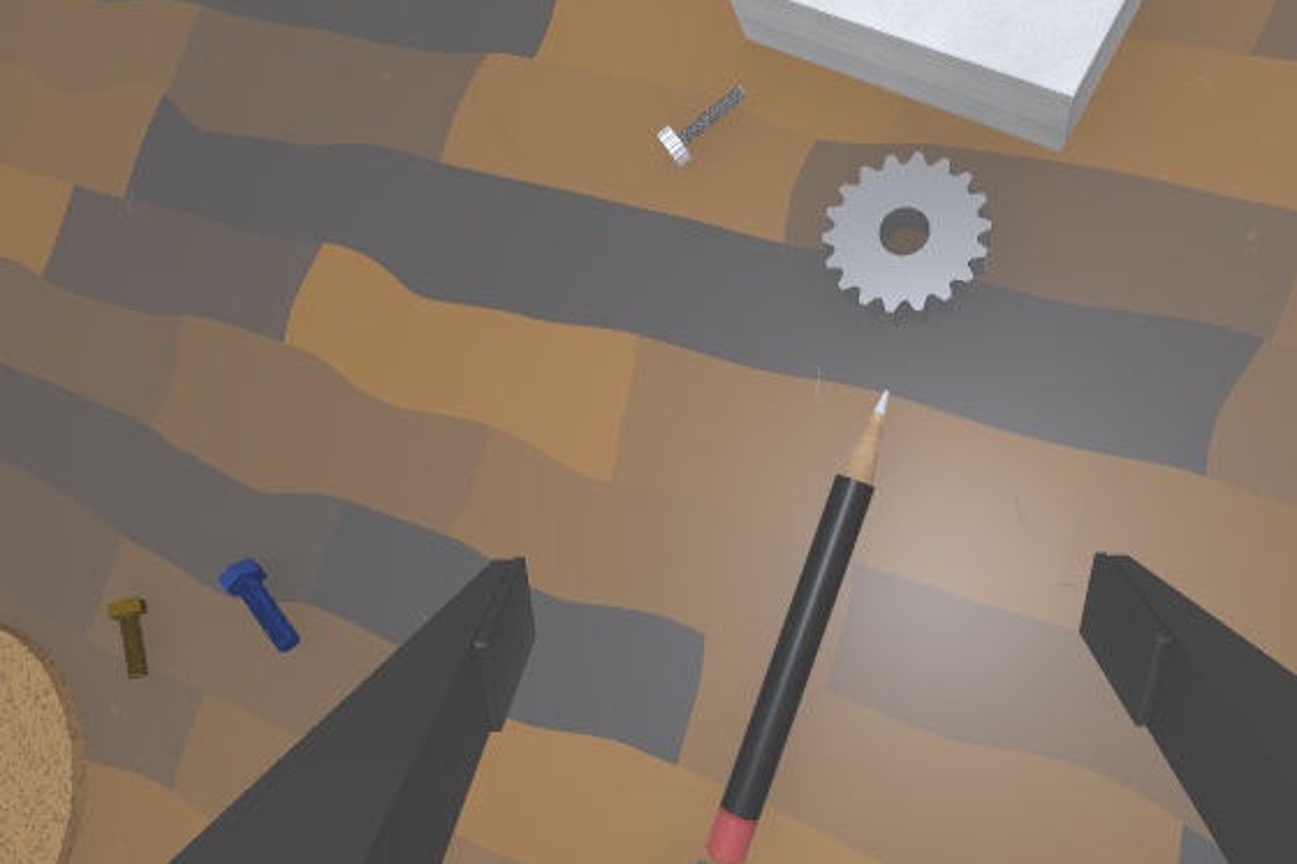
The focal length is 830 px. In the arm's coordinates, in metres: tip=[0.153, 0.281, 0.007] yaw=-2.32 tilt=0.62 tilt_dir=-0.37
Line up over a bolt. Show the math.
Bolt: at (700, 126)
Going straight down, the gripper lands at: (856, 586)
Offset right in the image: about -0.036 m
Offset up in the image: about 0.113 m
Image right, in the arm's axes = (cos(yaw), sin(yaw)) = (cos(-2.32), sin(-2.32)) = (-0.681, -0.732)
Image up, in the arm's axes = (-sin(yaw), cos(yaw)) = (0.732, -0.681)
Move = offset right * image right + offset up * image up = -0.036 * (-0.681, -0.732) + 0.113 * (0.732, -0.681) = (0.107, -0.051) m
New position = tip + move = (0.153, 0.281) + (0.107, -0.051) = (0.260, 0.230) m
Length of the move = sqrt(0.107^2 + (-0.051)^2) = 0.119 m
Already lined up (within 0.02 m)? 0.119 >= 0.02, so no
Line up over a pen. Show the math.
Pen: at (797, 649)
Going straight down, the gripper lands at: (856, 586)
Offset right in the image: about -0.012 m
Offset up in the image: about -0.014 m
Image right, in the arm's axes = (cos(yaw), sin(yaw)) = (cos(-2.32), sin(-2.32)) = (-0.681, -0.732)
Image up, in the arm's axes = (-sin(yaw), cos(yaw)) = (0.732, -0.681)
Move = offset right * image right + offset up * image up = -0.012 * (-0.681, -0.732) + (-0.014) * (0.732, -0.681) = (-0.002, 0.018) m
New position = tip + move = (0.153, 0.281) + (-0.002, 0.018) = (0.151, 0.299) m
Length of the move = sqrt((-0.002)^2 + 0.018^2) = 0.018 m
Already lined up (within 0.02 m)? 0.018 < 0.02, so yes
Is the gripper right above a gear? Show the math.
Gear: at (895, 211)
Going straight down, the gripper lands at: (856, 586)
Offset right in the image: about 0.011 m
Offset up in the image: about 0.083 m
Image right, in the arm's axes = (cos(yaw), sin(yaw)) = (cos(-2.32), sin(-2.32)) = (-0.681, -0.732)
Image up, in the arm's axes = (-sin(yaw), cos(yaw)) = (0.732, -0.681)
Move = offset right * image right + offset up * image up = 0.011 * (-0.681, -0.732) + 0.083 * (0.732, -0.681) = (0.053, -0.065) m
New position = tip + move = (0.153, 0.281) + (0.053, -0.065) = (0.206, 0.216) m
Length of the move = sqrt(0.053^2 + (-0.065)^2) = 0.084 m
Lined up (within 0.02 m)? 0.084 >= 0.02, so no
